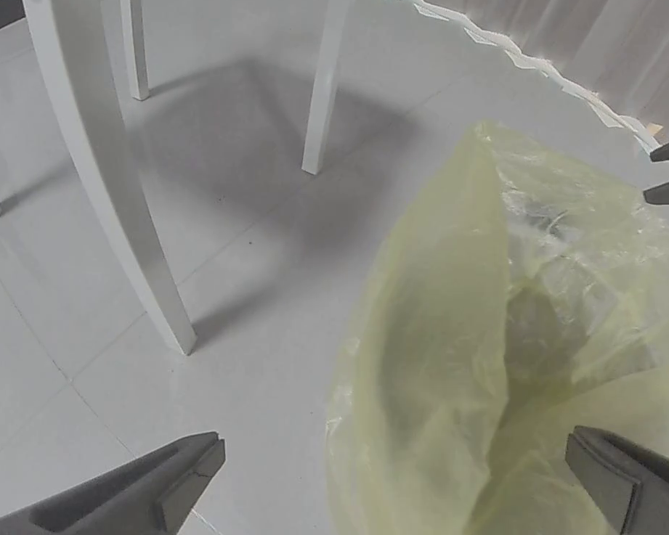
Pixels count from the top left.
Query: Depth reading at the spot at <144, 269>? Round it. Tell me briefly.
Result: Maybe 27 cm.
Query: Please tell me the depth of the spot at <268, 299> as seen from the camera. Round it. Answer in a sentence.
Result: It's roughly 46 cm from the lens.
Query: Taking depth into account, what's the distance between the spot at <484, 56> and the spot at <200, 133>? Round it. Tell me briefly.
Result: 96 cm
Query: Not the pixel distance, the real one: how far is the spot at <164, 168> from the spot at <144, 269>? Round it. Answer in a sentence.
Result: It comes to 34 cm.
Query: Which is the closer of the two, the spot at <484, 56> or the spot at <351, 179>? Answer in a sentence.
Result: The spot at <351, 179> is nearer.
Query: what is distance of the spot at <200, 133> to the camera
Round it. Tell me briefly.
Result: Maybe 60 cm.
